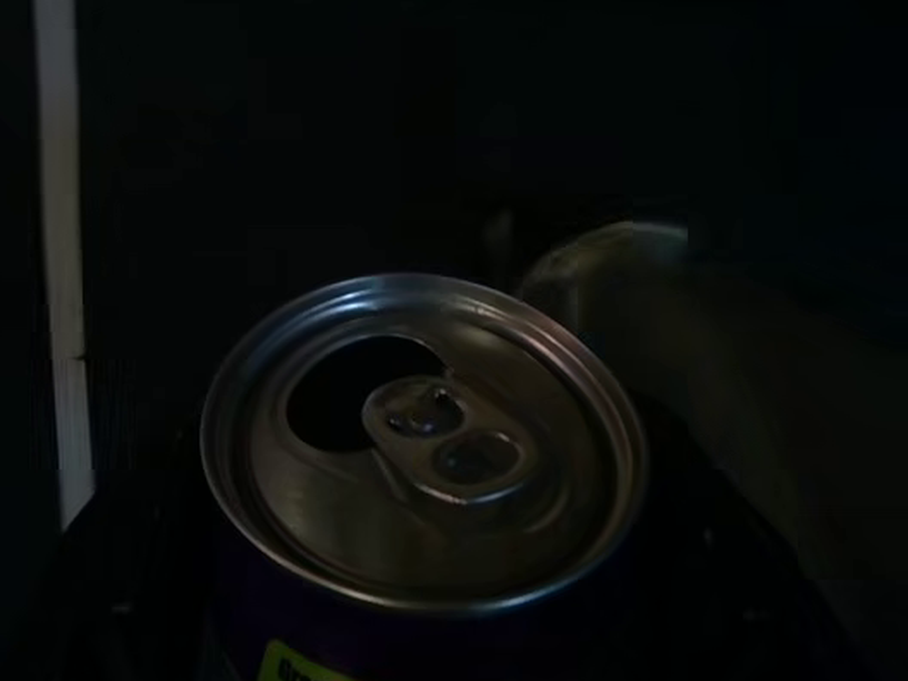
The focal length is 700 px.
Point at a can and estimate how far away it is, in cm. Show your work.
Position in the image: (423, 460)
Opposite edges: (220, 509), (638, 509)
Apparent span = 638 - 220 = 418 px
Physical span ≈ 4.3 cm
Distance from the camera = focal length * physical span / apparent span = 700 * 4.3 / 418 = 7.2 cm
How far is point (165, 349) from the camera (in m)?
0.521
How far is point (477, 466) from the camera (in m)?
0.076
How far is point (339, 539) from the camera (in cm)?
7.0
